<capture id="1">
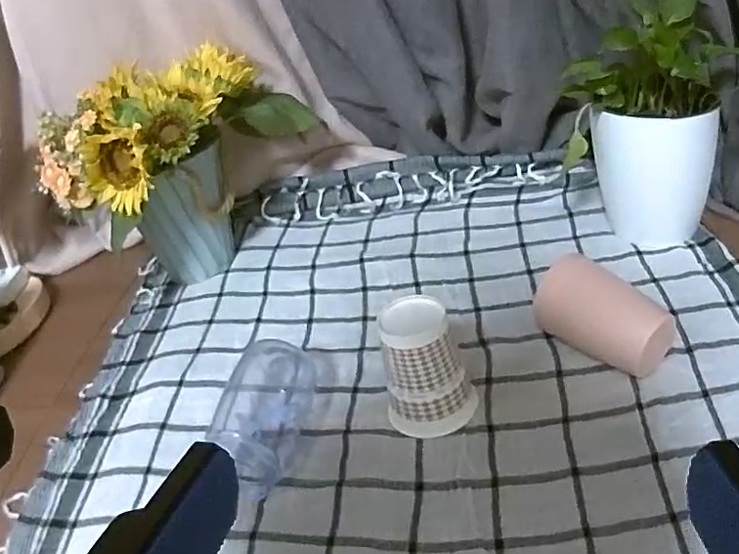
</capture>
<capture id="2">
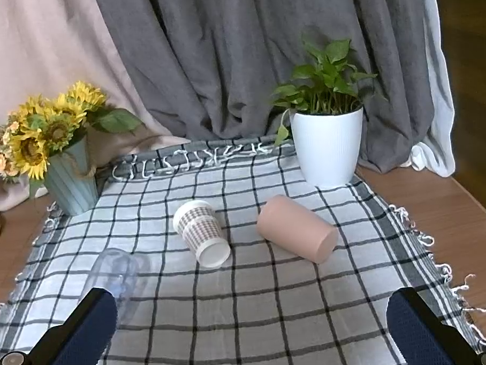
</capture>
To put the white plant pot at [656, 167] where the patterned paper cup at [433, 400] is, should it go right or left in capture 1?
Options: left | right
left
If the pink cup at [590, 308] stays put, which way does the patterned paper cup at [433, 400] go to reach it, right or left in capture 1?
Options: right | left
right
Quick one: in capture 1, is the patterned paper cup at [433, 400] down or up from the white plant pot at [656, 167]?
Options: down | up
down
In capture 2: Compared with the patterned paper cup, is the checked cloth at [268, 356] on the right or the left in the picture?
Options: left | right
right
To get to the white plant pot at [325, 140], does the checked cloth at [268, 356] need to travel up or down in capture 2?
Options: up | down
up
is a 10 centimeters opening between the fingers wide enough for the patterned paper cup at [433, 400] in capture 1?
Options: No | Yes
Yes
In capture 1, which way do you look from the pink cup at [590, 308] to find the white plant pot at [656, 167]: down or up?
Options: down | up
up
